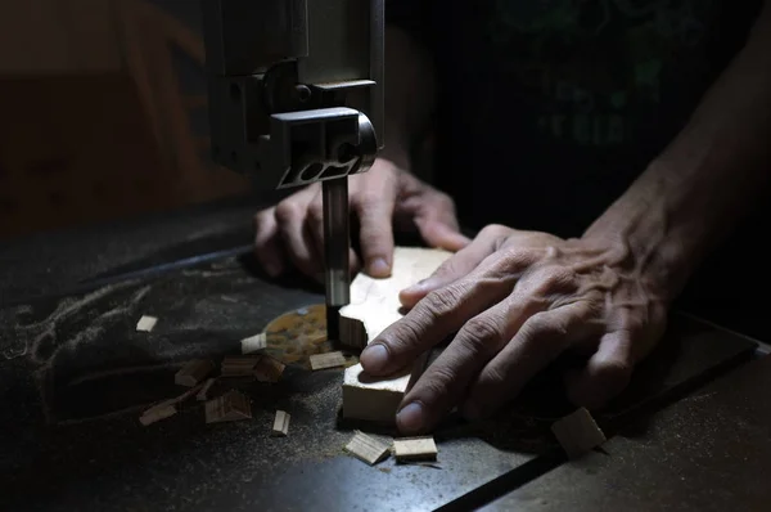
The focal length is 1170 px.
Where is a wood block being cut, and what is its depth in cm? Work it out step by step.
Position in the image: (372, 323)
Endpoints: (360, 418), (402, 247)
Apparent span = sqrt((402 - 360)**2 + (418 - 247)**2) = 176 px
Real span ~ 10.0 cm
Distance = focal length * real span / apparent span = 1170 * 10.0 / 176 = 66.5 cm
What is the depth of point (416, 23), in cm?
92.9
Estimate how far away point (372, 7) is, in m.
0.59
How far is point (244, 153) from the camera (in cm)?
57.4
